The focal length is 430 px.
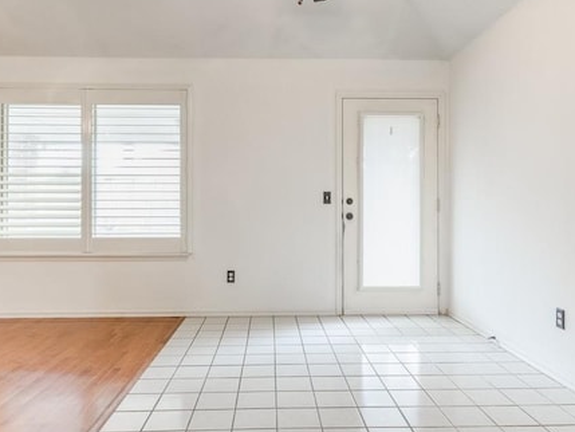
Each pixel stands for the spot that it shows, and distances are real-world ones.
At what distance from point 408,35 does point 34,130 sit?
3.41 m

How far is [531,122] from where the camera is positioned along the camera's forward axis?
9.79ft

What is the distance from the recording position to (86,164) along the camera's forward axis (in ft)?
12.3

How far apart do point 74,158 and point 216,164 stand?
51.6 inches

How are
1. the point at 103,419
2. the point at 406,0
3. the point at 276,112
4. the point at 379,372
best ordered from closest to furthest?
the point at 103,419 → the point at 379,372 → the point at 406,0 → the point at 276,112

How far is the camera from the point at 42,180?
371 cm

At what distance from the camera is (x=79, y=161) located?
3743 millimetres

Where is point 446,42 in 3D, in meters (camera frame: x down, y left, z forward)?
(-1.48, -1.33, 3.77)

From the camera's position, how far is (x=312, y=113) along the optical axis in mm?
4000

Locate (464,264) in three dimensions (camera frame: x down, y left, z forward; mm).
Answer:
(415, -1509, 3946)

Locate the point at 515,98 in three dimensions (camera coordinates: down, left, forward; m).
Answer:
(-0.82, -1.56, 3.14)

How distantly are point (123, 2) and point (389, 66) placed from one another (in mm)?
2394

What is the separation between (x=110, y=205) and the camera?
3797 millimetres

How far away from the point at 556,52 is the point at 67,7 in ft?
11.1

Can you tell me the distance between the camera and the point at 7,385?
7.87 feet

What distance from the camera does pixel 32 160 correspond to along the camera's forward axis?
369 cm

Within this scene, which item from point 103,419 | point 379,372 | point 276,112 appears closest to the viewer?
point 103,419

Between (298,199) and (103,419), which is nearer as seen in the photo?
(103,419)

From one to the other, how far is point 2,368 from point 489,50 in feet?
13.6

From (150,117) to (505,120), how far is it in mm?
2881

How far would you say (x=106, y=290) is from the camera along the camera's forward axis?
3829 millimetres

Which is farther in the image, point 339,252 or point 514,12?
point 339,252

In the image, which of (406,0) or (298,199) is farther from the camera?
(298,199)
